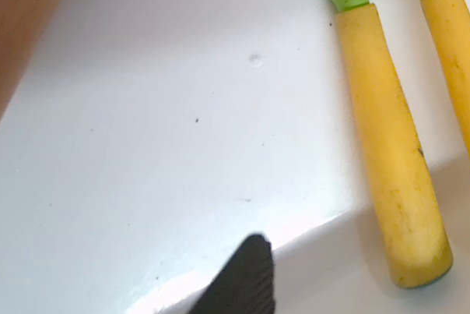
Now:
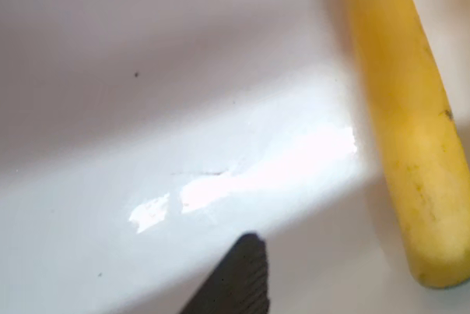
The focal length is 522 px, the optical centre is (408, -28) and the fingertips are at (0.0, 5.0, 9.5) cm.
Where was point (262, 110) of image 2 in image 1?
[284, 151]
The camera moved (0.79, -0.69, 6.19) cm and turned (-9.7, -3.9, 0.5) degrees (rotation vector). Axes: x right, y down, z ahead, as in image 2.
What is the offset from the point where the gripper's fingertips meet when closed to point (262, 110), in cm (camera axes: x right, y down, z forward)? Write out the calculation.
In image 1: (284, 151)
Lens distortion: small
Without the rotation = (284, 151) rotated by (9.7, 3.9, -0.5) degrees = (326, 56)
Parallax in x = 326 − 262 = 64 px
Pixels from centre = 326 − 408 = -82 px
Depth = (focal length × move right − pixels from centre × move ahead) / parallax = (522 × 0.79 − (-82) × 6.19) / 64 = (412.38 − (-507.58)) / 64 = 919.96 / 64 = 14.4 cm
Right of the camera ≈ -4.0 cm
Down from the camera ≈ 3.6 cm
Offset = (right, down, depth) − fingertips = (-4.0, 3.6, 14.4) − (0.0, 5.0, 9.5) = (-4.0, -1.4, 4.9) cm
Would the fingertips close on that exact spot? no
